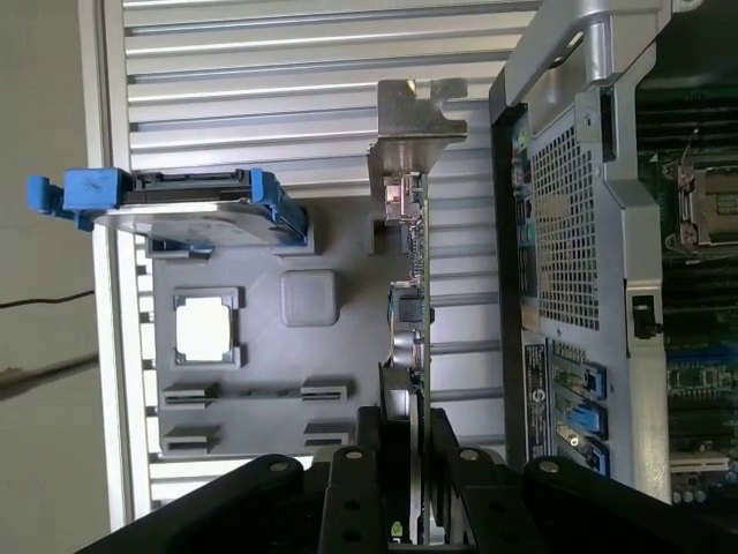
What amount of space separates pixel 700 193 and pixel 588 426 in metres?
0.229

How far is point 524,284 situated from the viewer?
34.2 centimetres

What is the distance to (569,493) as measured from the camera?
9.8cm

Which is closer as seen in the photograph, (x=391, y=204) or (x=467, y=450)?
(x=467, y=450)

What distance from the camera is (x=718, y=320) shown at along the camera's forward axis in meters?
0.349

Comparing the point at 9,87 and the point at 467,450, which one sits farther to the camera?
the point at 9,87

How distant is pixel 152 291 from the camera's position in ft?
1.216

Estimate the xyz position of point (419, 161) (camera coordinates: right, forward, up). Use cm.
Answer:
(1.7, 15.4, 4.1)

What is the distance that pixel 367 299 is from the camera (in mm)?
371

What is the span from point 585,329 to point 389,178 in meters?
0.147

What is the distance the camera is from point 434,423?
0.143 metres

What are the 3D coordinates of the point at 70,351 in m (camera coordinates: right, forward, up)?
(-0.801, 1.209, -0.186)

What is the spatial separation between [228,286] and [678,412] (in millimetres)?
367

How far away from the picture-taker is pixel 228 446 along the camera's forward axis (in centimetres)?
37.0

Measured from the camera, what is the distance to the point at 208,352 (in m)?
0.357

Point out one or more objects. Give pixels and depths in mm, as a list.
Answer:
- gpu (409, 289): 162 mm

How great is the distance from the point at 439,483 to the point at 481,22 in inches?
14.51

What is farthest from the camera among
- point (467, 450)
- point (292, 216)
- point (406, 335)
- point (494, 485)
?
point (292, 216)
